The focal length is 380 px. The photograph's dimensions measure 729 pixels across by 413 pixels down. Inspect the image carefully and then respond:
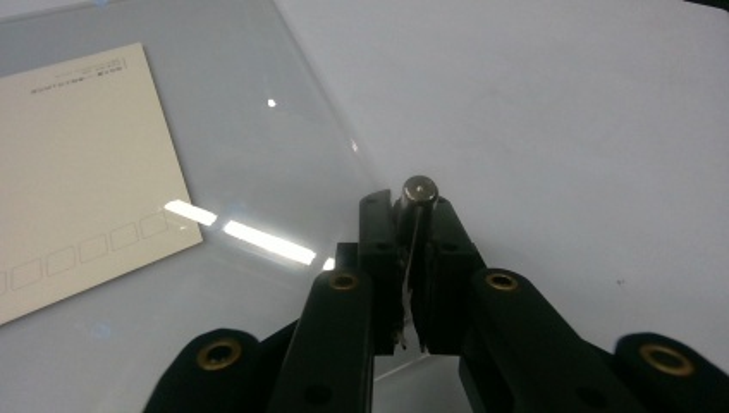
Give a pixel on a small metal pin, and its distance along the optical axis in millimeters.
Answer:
(416, 191), 88 millimeters

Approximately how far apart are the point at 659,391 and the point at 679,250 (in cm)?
11.6

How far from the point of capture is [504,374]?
56 millimetres

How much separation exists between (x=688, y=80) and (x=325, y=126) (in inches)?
7.37

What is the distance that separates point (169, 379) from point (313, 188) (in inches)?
4.05

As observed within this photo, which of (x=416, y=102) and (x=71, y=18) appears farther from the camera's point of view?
(x=71, y=18)

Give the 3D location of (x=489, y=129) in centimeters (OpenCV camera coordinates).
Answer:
(5.7, -3.5, 16.9)

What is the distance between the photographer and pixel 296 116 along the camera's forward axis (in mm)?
173

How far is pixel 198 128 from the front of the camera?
0.168 meters

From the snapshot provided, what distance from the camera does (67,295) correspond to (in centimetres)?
12.5

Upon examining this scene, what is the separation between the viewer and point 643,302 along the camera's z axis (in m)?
0.126

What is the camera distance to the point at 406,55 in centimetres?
19.9

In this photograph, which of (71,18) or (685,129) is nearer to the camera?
(685,129)

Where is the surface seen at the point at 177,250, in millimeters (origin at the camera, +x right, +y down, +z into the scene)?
(-67, 16, 134)

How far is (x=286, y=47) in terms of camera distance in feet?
0.664

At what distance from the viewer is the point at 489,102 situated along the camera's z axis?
18.0 centimetres

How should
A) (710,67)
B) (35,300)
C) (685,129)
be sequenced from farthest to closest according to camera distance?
1. (710,67)
2. (685,129)
3. (35,300)

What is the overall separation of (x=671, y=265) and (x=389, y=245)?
0.118 metres
